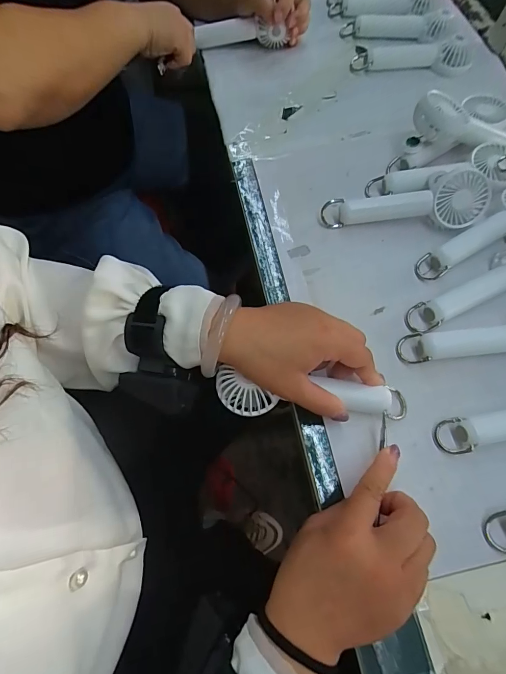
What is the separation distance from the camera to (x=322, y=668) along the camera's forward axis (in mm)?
233

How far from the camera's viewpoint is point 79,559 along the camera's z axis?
0.666 ft

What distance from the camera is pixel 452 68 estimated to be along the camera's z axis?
0.502m

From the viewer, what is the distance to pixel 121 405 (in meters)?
1.012

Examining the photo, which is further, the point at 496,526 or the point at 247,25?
the point at 247,25

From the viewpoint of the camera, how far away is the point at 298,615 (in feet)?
0.770

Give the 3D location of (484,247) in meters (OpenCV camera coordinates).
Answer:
(0.242, -0.094, 0.382)

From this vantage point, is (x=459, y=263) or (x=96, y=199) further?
(x=96, y=199)

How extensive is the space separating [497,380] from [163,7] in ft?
1.793

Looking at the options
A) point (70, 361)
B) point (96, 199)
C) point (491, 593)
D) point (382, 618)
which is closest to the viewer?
point (382, 618)

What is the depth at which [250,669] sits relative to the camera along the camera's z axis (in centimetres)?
23.0

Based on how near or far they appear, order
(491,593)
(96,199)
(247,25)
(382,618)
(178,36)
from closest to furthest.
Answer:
(382,618)
(491,593)
(178,36)
(247,25)
(96,199)

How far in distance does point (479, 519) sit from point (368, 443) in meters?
0.101

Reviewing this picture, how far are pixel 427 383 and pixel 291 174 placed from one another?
27.9 centimetres

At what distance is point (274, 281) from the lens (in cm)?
37.9

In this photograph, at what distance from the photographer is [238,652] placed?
0.242m

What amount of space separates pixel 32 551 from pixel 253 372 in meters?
0.169

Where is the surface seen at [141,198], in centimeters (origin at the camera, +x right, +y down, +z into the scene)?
(-21.3, -26.5, 70.0)

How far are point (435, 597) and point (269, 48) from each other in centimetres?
67.0

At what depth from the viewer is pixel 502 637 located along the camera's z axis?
0.854 ft

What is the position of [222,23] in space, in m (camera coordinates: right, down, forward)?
(-0.042, -0.432, 0.503)

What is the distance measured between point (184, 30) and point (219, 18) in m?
0.117

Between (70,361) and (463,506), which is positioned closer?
(463,506)
